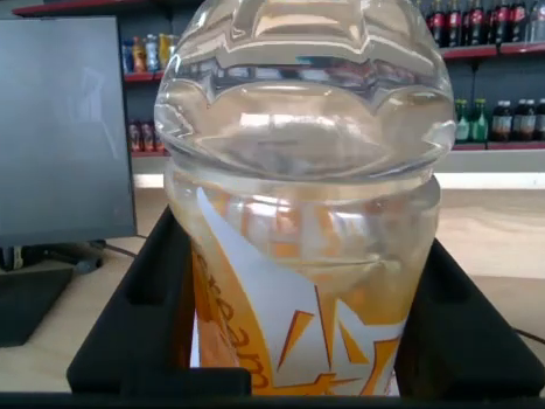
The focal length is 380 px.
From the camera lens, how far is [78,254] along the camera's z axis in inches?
24.79

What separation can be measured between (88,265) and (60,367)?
0.220 metres

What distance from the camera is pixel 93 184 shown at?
0.472 m

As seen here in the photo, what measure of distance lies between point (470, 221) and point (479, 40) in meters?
1.319

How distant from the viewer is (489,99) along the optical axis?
1.708 metres

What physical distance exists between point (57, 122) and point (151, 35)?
158.5 cm

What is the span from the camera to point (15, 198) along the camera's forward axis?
465 mm

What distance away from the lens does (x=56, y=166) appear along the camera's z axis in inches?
18.39

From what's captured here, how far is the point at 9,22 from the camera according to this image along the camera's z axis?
43.7cm

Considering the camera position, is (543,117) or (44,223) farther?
(543,117)

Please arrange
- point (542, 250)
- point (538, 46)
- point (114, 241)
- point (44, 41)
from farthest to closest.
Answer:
point (538, 46) > point (114, 241) > point (542, 250) > point (44, 41)

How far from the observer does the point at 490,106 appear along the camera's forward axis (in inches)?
66.53

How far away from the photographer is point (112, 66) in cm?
45.9

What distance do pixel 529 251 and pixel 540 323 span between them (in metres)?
0.119

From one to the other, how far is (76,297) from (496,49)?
167.2 cm

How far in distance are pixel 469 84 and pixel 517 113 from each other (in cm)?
23.0

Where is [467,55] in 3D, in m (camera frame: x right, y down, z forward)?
(0.773, -0.595, 1.561)

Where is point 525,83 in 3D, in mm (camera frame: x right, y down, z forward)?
(1057, -507, 1649)

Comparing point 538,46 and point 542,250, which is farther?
point 538,46

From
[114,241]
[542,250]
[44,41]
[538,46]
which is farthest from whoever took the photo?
[538,46]

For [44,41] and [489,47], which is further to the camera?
[489,47]

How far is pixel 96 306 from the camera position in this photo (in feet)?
1.688

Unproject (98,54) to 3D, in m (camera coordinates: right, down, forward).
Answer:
(-0.214, -0.183, 0.455)
